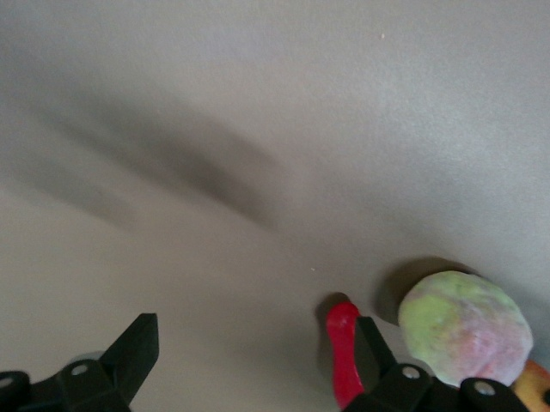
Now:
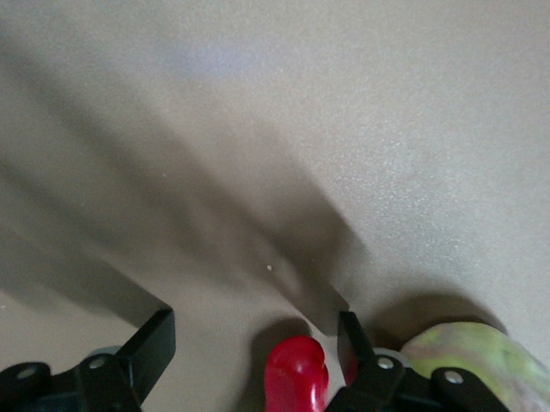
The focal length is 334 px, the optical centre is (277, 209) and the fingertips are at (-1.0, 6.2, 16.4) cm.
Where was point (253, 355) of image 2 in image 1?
[318, 319]
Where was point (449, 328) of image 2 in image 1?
[430, 277]
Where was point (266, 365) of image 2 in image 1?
[327, 323]
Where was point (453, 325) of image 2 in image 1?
[433, 276]
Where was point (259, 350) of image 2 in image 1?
[321, 315]
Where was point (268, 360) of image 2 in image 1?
[327, 319]
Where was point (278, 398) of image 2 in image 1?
[337, 339]
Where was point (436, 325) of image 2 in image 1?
[423, 278]
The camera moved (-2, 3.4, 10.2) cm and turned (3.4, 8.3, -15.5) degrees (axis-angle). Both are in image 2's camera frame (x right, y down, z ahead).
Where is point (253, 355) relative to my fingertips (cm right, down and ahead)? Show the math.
Same point in image 1: (318, 319)
Lens distortion: small
Without the rotation = (318, 319) rotated by (-3.4, -8.3, 15.5) degrees = (236, 342)
Shift in x = 236 - 253 = -17 px
Pixels from centre = 236 - 277 = -41 px
Depth = (focal length · move right - pixels from centre · move ahead) / shift = (334 · (-2) - (-41) · 10.2) / (-17) = (-668 - (-418.2)) / (-17) = -249.8 / (-17) = 14.7 cm
Right of the camera = (x - centre x) · depth / focal length = (253 - 277) · 14.7 / 334 = -1.1 cm
Down from the camera = (y - centre y) · depth / focal length = (355 - 209) · 14.7 / 334 = 6.4 cm
Offset = (right, down, depth) - fingertips = (-1.1, 6.4, 14.7) - (-1.0, 6.2, 16.4) = (-0.1, 0.2, -1.7) cm
Would the fingertips close on that exact spot? yes
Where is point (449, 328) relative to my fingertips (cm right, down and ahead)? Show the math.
Same point in image 1: (430, 277)
Lens distortion: small
Without the rotation = (430, 277) rotated by (-3.4, -8.3, 15.5) degrees = (352, 325)
Shift in x = 352 - 449 = -97 px
Pixels from centre = 352 - 277 = 75 px
Depth = (focal length · move right - pixels from centre · move ahead) / shift = (334 · (-2) - 75 · 10.2) / (-97) = (-668 - 765) / (-97) = -1433 / (-97) = 14.8 cm
Right of the camera = (x - centre x) · depth / focal length = (449 - 277) · 14.8 / 334 = 7.6 cm
Down from the camera = (y - centre y) · depth / focal length = (328 - 209) · 14.8 / 334 = 5.3 cm
Offset = (right, down, depth) - fingertips = (7.6, 5.3, 14.8) - (-1.0, 6.2, 16.4) = (8.6, -0.9, -1.6) cm
Would the fingertips close on that exact spot? no
